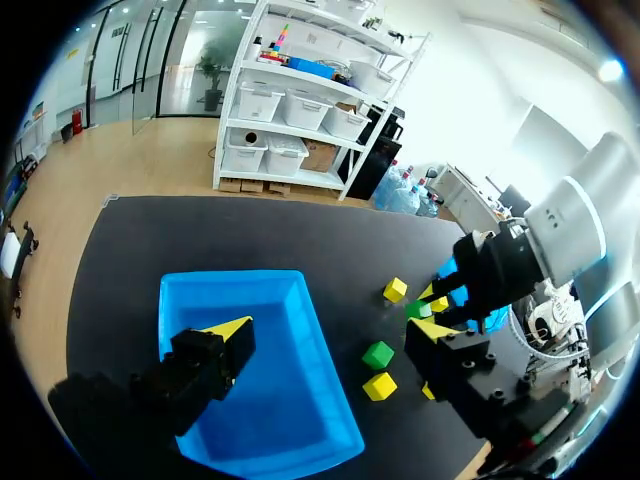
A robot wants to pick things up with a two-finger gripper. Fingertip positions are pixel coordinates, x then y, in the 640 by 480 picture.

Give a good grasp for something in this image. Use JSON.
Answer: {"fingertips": [[381, 284], [402, 300]]}

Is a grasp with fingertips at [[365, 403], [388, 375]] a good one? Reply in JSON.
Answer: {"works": true}

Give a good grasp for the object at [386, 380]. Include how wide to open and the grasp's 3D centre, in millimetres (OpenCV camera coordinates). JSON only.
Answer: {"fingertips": [[372, 410], [388, 371]], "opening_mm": 70, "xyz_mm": [73, 210, 242]}

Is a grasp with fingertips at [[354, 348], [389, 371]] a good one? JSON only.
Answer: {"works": true}

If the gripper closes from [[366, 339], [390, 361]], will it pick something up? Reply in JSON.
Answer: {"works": false, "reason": "blocked"}

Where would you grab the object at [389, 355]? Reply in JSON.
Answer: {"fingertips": [[361, 346], [386, 369]]}

